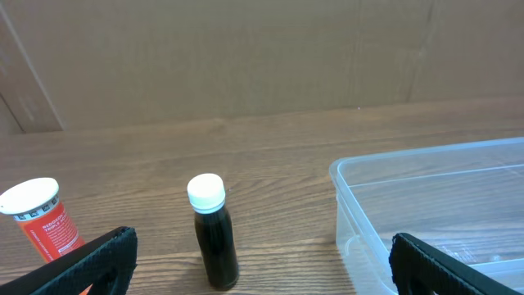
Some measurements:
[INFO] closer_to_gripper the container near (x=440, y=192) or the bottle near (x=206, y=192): the bottle
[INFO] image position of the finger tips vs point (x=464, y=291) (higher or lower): higher
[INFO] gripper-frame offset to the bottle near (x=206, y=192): left 0.043 m, down 0.050 m, forward 0.101 m
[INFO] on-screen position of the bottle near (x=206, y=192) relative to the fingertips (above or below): above
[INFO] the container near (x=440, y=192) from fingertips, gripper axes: right 0.189 m, down 0.094 m, forward 0.160 m
